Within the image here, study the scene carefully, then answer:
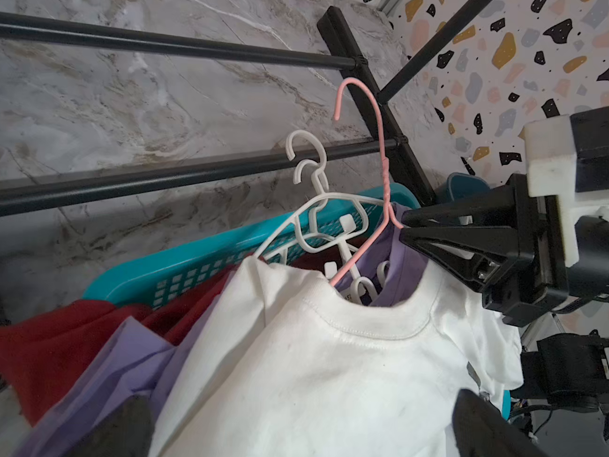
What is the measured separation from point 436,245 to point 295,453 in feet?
0.573

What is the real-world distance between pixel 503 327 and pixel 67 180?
15.72 inches

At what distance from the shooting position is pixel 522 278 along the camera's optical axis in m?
0.226

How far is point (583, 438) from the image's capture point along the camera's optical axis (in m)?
0.601

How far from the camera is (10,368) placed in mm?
159

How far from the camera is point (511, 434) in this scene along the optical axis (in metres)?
0.074

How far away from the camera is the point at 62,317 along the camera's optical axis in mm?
171

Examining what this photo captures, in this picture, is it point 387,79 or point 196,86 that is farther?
point 387,79

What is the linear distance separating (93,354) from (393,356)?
0.183 m

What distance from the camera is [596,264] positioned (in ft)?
0.702

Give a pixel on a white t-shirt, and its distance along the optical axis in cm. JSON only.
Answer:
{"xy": [319, 375], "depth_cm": 18.9}

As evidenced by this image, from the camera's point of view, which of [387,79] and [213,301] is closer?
[213,301]

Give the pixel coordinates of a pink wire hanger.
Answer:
(387,178)

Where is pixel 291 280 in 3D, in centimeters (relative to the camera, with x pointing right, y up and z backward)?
(-0.9, -3.2, -20.9)

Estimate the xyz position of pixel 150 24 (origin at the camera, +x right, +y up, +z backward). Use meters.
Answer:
(-0.193, 0.239, -0.395)

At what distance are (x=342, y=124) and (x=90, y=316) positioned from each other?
45.3 cm

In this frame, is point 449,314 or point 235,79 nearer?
point 449,314

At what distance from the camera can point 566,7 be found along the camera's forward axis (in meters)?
0.594

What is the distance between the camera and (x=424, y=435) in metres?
0.221
